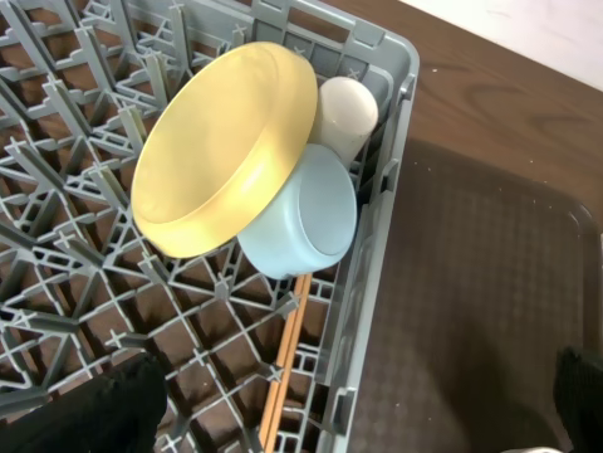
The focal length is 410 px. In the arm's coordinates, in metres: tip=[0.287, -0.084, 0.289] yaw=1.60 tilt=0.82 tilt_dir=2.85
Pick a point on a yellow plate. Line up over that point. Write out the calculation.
Yellow plate: at (221, 144)
Where the gripper would land: (244, 361)
Offset right in the image ≈ -0.038 m
Offset up in the image ≈ 0.139 m
Image right, in the arm's axes = (cos(yaw), sin(yaw)) = (cos(1.60), sin(1.60)) = (-0.029, 1.000)
Image up, in the arm's axes = (-sin(yaw), cos(yaw)) = (-1.000, -0.029)
Move = offset right × image right + offset up × image up = -0.038 × (-0.029, 1.000) + 0.139 × (-1.000, -0.029) = (-0.138, -0.042) m
Goal = tip + move = (0.287, -0.084) + (-0.138, -0.042) = (0.149, -0.126) m
Distance to move = √((-0.138)² + (-0.042)²) = 0.144 m
Lined up already (within 0.02 m)? 0.144 ≥ 0.02, so no
